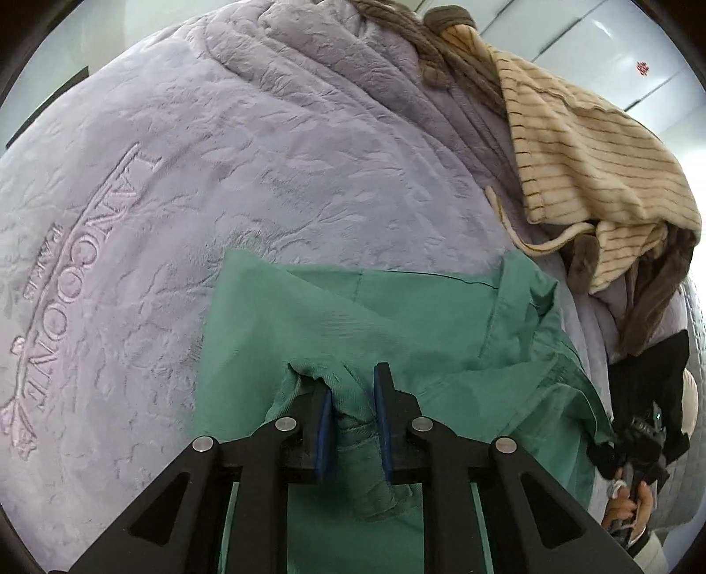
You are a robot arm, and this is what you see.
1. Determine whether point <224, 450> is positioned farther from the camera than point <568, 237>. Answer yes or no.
no
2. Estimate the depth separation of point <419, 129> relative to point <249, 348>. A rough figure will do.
18 cm
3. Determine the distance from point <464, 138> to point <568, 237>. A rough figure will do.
21 cm
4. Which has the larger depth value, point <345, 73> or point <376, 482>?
point <345, 73>
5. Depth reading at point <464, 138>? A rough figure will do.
32 cm
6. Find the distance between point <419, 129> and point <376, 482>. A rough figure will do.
37 cm
